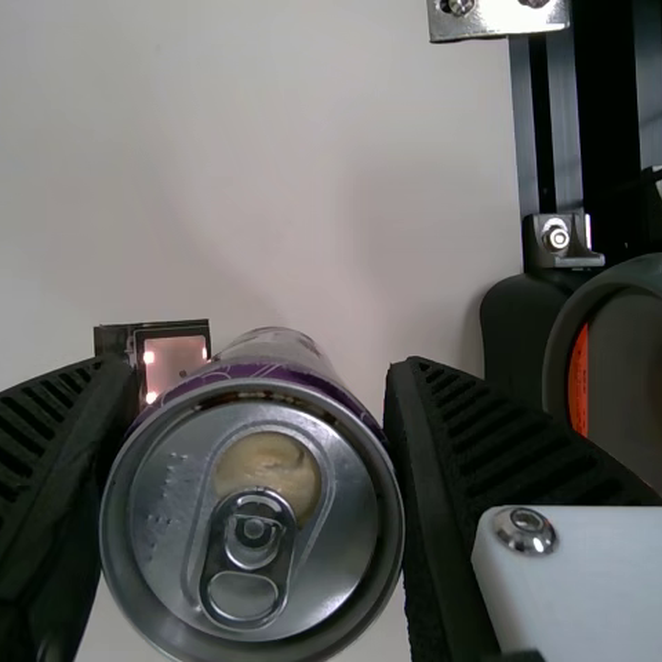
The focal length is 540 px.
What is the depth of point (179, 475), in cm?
10.0
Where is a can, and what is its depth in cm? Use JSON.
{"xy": [251, 510], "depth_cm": 9.8}
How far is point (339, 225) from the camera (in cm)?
27.2
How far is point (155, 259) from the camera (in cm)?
27.2
